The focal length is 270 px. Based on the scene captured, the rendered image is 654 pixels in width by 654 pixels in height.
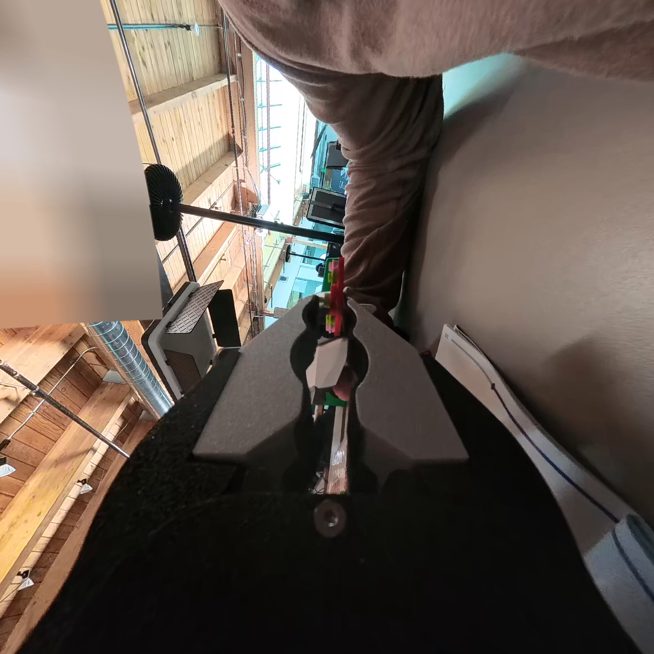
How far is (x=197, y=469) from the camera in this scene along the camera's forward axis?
0.061m

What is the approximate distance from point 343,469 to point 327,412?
0.771 m

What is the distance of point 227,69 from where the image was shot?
4.345 metres

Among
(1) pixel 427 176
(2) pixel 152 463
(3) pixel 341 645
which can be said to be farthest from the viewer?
(1) pixel 427 176

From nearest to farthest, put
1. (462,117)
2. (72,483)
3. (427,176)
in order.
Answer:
(462,117) < (427,176) < (72,483)

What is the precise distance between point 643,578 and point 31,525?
411.6cm

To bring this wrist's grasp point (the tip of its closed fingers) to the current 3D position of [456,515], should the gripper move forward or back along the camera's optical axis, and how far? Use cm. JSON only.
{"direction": "back", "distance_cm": 10.2}

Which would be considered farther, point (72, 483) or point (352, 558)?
point (72, 483)

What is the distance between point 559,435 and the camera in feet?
0.319

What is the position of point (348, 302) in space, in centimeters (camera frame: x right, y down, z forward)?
(1.0, -1.1, 12.4)

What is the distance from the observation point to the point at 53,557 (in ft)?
10.603

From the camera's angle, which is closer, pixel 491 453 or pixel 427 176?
pixel 491 453

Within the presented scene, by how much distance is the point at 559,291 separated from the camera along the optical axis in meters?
0.109

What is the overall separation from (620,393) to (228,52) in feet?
21.080

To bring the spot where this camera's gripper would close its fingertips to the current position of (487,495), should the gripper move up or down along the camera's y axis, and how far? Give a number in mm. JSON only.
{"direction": "down", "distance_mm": 50}

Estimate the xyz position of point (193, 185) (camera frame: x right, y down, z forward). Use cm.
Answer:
(-226.5, -239.8, 466.1)

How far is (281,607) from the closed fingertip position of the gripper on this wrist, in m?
0.126

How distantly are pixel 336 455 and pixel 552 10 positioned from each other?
64.5cm

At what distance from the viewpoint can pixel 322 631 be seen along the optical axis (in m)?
0.038

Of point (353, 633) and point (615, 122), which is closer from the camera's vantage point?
point (353, 633)

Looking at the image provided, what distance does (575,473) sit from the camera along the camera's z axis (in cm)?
8.7

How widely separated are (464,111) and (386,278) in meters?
0.165

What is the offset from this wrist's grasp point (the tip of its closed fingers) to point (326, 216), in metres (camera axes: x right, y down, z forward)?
(-0.006, -0.714, 1.663)

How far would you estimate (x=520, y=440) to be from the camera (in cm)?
10.9

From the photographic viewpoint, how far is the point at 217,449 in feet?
0.213

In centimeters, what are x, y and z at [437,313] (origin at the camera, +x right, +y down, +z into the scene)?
(8.8, -1.1, 22.0)

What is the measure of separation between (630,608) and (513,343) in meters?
0.087
